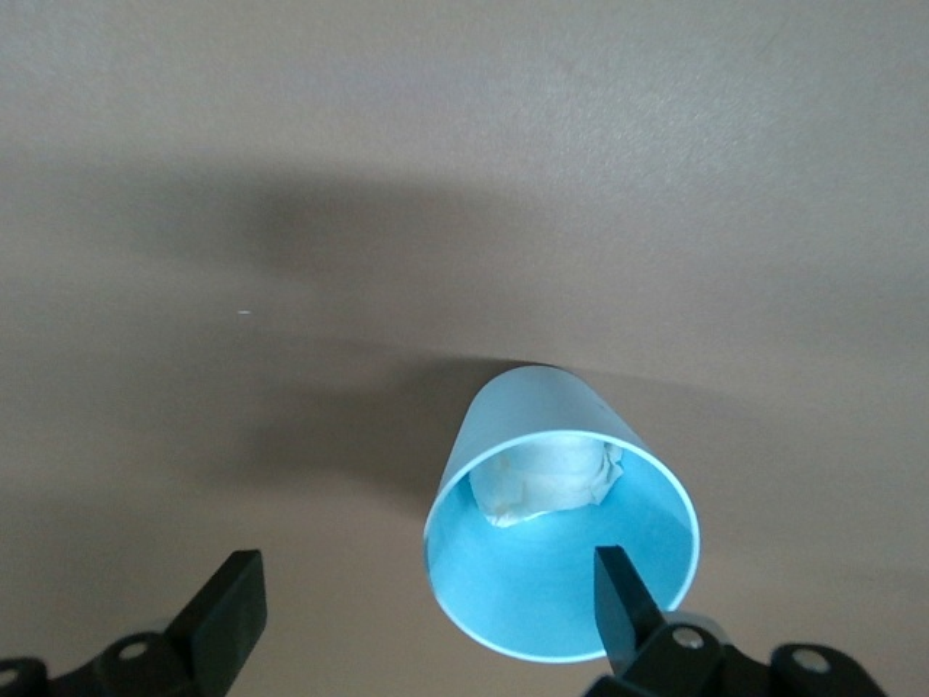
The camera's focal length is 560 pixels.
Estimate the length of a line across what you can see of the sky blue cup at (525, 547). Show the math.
Physical size ≈ 7.6 cm
Edge pixels: (452, 619), (639, 439)
Size in pixels = √((639 - 452)² + (619 - 439)²) = 260 px
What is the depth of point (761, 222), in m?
0.20
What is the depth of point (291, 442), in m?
0.23
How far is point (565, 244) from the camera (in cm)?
20.7
